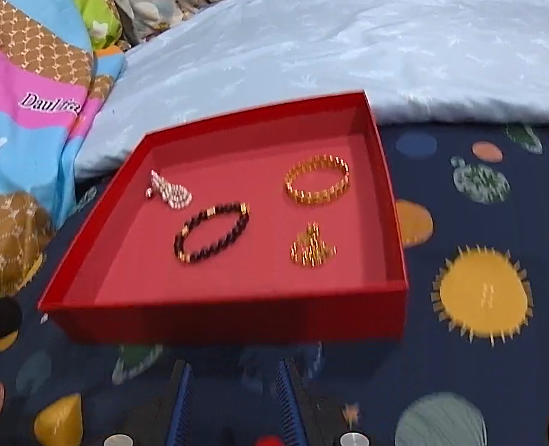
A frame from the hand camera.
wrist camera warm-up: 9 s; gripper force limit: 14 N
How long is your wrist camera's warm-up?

9 seconds

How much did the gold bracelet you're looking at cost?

I can't tell from the photo.

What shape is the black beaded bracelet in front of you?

It is a rounded loop, looking like an oval from here.

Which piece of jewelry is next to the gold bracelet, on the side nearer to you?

The small gold ornament

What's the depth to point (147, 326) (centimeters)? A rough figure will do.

22 cm

